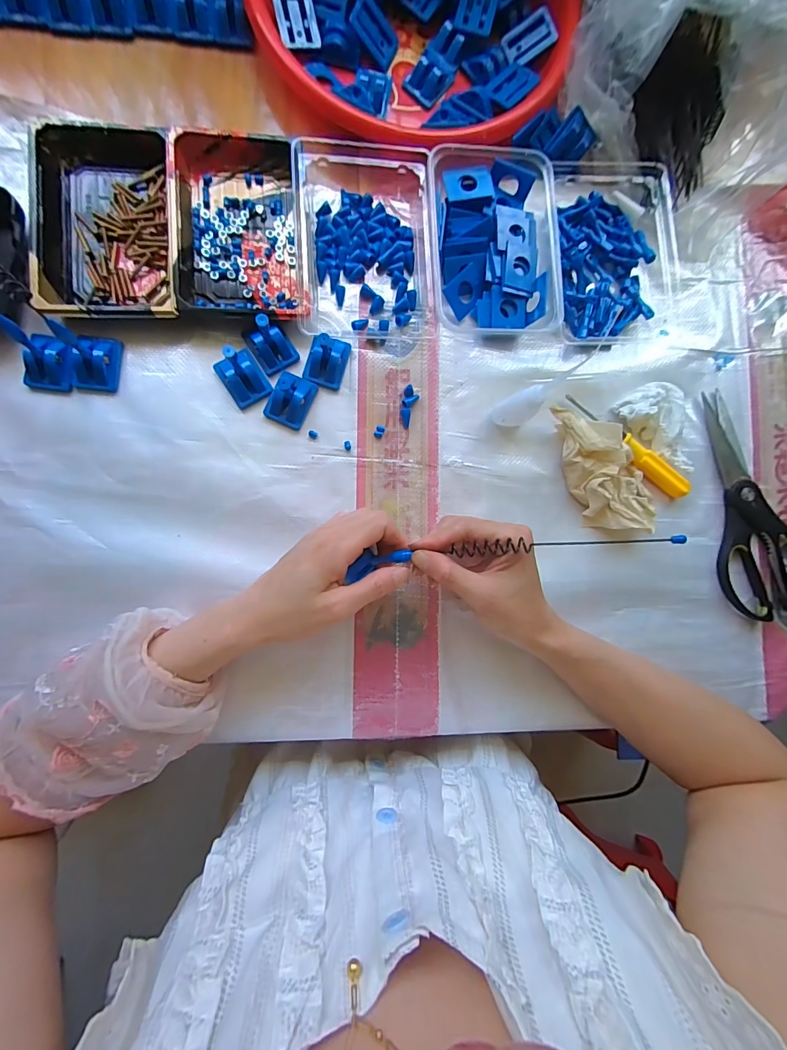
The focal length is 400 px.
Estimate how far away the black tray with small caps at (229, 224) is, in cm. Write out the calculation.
Opposite edges: (234, 134), (238, 313)
Real size ~ 15.3 cm
Apparent size = sqrt((238 - 234)**2 + (313 - 134)**2) = 179 px
Distance = focal length * real size / apparent size = 400 * 15.3 / 179 = 34.2 cm
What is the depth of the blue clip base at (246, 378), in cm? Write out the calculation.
Opposite edges: (224, 346), (261, 401)
Real size ~ 5.4 cm
Apparent size = sqrt((261 - 224)**2 + (401 - 346)**2) = 66 px
Distance = focal length * real size / apparent size = 400 * 5.4 / 66 = 32.7 cm
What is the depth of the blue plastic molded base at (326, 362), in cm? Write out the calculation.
Opposite edges: (334, 338), (319, 386)
Real size ~ 4.5 cm
Apparent size = sqrt((334 - 319)**2 + (386 - 338)**2) = 50 px
Distance = focal length * real size / apparent size = 400 * 4.5 / 50 = 36.0 cm
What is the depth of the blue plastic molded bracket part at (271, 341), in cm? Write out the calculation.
Opposite edges: (255, 316), (290, 366)
Real size ~ 5.1 cm
Apparent size = sqrt((290 - 255)**2 + (366 - 316)**2) = 61 px
Distance = focal length * real size / apparent size = 400 * 5.1 / 61 = 33.4 cm
